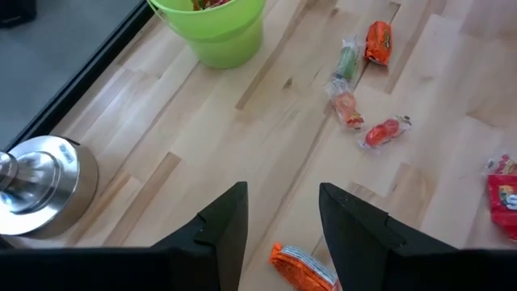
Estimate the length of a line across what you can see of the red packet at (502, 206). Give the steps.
Actual span: about 5.6 cm
Endpoints: (502, 175), (502, 228)
Span in pixels = 228 - 175 = 53 px
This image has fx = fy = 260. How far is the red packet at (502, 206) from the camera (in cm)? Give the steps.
Distance from the camera = focal length * actual span / span in pixels = 260 * 5.6 / 53 = 27.5 cm
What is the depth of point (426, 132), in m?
0.314
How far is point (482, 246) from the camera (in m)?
0.264
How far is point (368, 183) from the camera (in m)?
0.301
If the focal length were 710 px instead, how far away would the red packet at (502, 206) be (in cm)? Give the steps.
Distance from the camera = focal length * actual span / span in pixels = 710 * 5.6 / 53 = 75.0 cm
